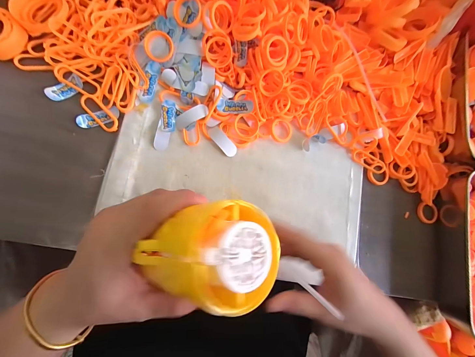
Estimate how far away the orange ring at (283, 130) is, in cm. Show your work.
Edges: (279, 119), (280, 142)
Real size ≈ 3.3 cm
Apparent size = √((280 - 279)² + (142 - 119)²) = 23 px
Focal length ≈ 230 px
Distance = focal length · real size / apparent size = 230 · 3.3 / 23 = 33.0 cm
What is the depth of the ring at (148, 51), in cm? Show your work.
Edges: (159, 30), (159, 62)
Real size ≈ 4.0 cm
Apparent size = 62 - 30 = 32 px
Distance = focal length · real size / apparent size = 230 · 4.0 / 32 = 28.8 cm
